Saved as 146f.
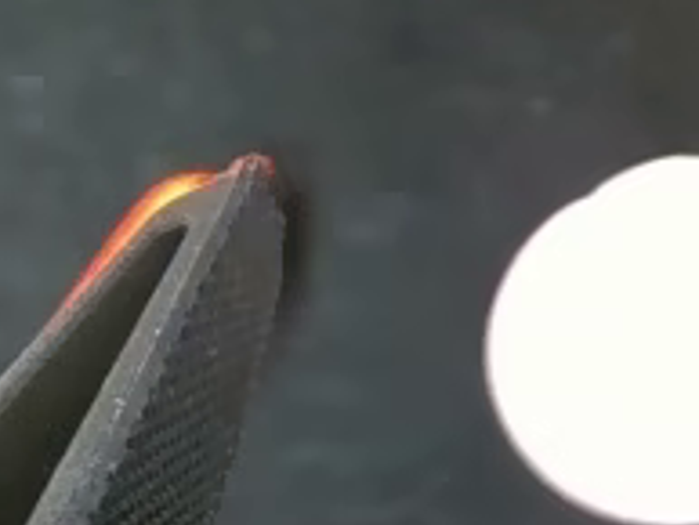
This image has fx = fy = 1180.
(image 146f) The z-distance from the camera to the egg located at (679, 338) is 20.6 centimeters.
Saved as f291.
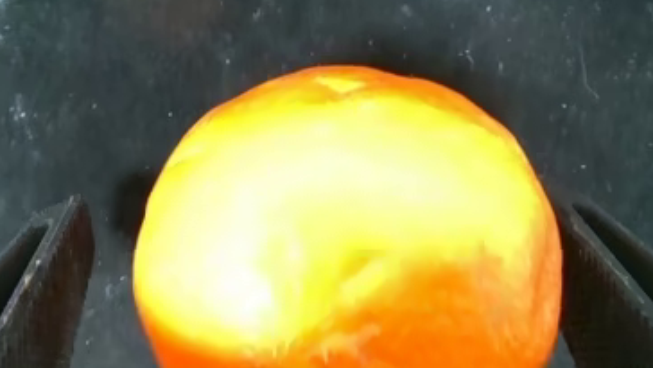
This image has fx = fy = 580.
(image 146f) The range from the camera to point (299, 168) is 27.1 centimeters.
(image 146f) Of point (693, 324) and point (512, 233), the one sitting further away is point (512, 233).
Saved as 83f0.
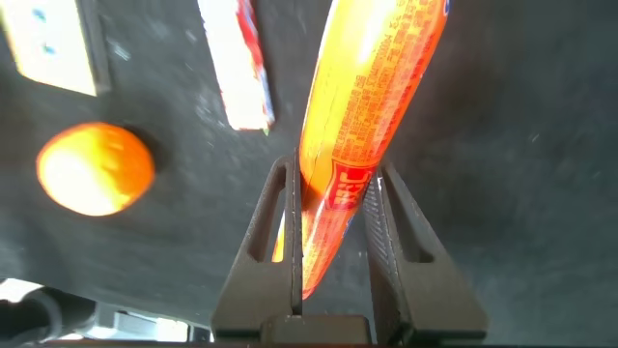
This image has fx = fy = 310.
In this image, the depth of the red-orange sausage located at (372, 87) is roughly 8.0 centimeters.
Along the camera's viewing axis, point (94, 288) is 43.6 centimeters out.
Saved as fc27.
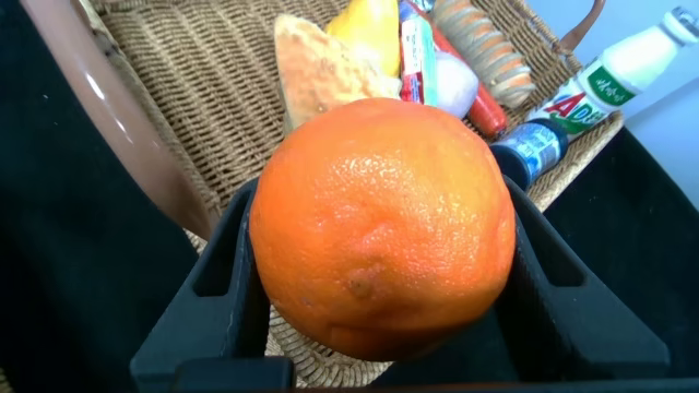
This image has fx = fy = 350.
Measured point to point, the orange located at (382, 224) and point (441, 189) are 1.4 centimeters apart.
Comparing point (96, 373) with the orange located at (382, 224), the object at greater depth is point (96, 373).
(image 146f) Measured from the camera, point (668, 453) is 20.7 centimeters away.
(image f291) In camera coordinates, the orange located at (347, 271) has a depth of 7.0 centimeters.
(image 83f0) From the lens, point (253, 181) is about 27.5 centimeters away.
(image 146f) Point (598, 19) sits 24.2 centimeters from the camera.
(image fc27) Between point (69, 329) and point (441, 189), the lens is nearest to point (441, 189).
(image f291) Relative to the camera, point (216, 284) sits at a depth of 7.3 centimeters.
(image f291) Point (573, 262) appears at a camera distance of 10.5 centimeters.
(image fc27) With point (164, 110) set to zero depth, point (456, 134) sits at -14.1 centimeters.
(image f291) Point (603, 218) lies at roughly 10.8 centimeters from the camera.
